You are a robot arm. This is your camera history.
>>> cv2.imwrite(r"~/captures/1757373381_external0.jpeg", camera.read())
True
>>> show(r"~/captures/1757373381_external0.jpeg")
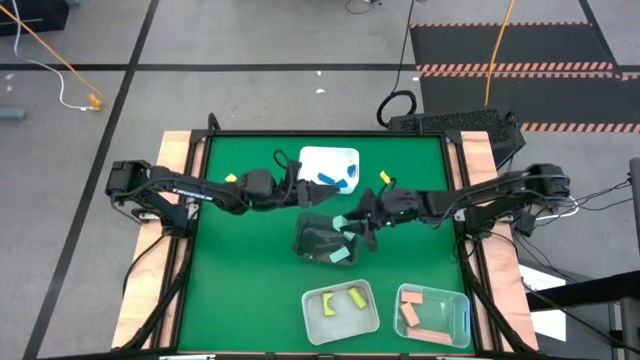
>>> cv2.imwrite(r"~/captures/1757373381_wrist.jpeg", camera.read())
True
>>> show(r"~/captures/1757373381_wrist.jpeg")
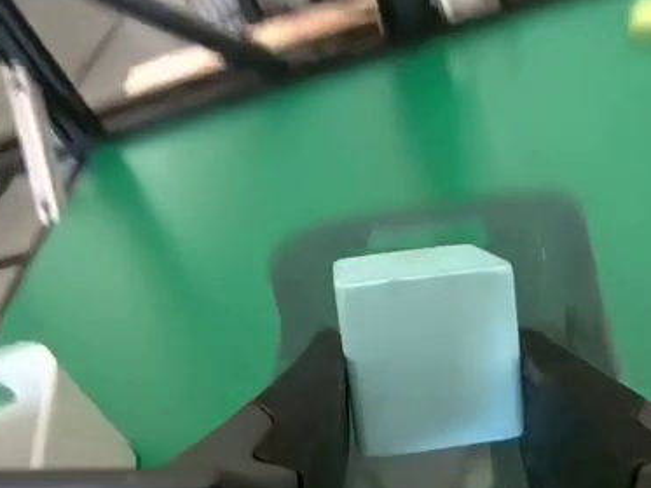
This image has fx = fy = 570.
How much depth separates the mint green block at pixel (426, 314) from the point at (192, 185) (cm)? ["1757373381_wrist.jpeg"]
Roughly 39.6 cm farther from the camera.
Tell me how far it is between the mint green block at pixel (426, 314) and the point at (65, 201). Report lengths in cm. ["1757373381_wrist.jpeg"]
I get 52.4 cm.
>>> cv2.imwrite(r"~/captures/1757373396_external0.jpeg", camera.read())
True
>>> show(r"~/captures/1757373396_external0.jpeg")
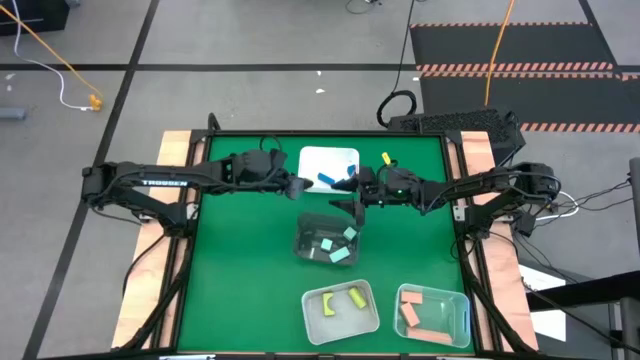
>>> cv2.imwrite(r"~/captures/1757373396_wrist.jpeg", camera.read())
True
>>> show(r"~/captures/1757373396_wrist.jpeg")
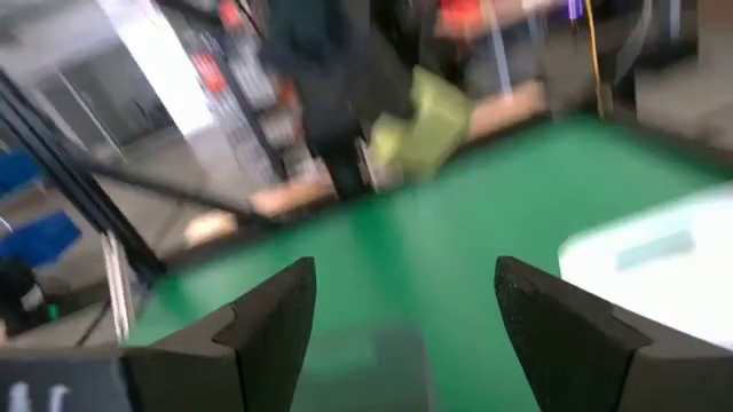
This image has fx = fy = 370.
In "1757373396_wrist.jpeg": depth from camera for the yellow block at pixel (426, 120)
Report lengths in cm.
Looks like 13.9 cm.
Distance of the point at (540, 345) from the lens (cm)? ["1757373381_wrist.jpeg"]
About 9.4 cm from the camera.
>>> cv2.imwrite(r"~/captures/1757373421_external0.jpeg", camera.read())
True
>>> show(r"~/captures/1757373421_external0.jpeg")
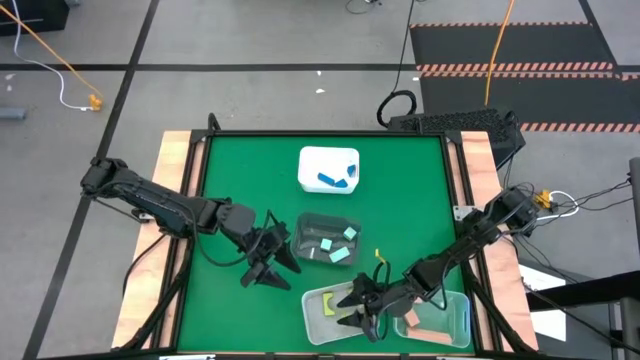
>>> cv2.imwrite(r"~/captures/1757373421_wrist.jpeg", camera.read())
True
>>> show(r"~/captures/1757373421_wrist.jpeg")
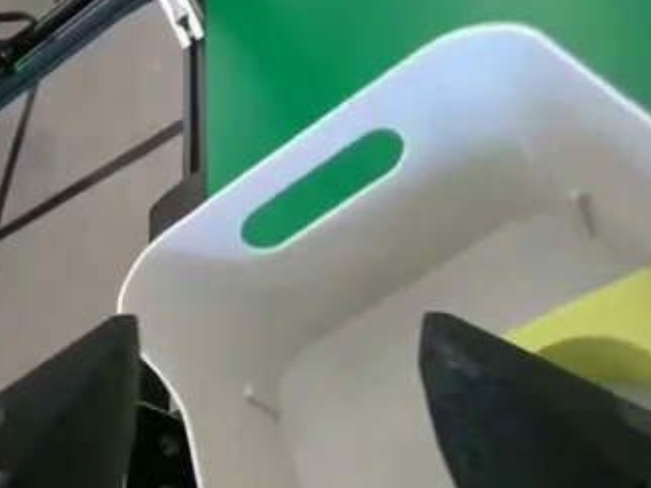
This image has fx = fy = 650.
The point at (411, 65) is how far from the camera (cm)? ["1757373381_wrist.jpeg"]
It's roughly 51.4 cm from the lens.
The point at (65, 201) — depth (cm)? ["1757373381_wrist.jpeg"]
Depth: 54.6 cm.
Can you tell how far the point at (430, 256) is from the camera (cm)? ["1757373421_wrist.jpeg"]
I'd say 23.5 cm.
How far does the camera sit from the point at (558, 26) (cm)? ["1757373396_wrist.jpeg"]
Depth: 371.8 cm.
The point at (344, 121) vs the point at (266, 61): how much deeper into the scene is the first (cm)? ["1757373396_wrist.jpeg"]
The point at (344, 121) is 35.2 cm farther back.
